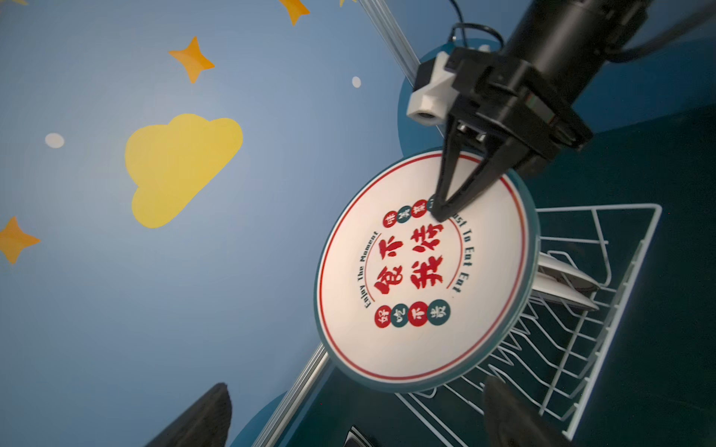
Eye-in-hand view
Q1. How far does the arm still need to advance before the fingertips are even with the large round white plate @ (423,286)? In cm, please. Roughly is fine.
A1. About 10cm.

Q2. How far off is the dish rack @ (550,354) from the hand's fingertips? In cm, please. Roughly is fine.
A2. About 39cm.

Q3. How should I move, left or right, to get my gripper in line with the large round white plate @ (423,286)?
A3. Right.

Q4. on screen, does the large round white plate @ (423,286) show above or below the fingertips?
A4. Above.

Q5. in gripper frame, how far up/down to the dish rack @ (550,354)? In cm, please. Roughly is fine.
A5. Down by 19cm.

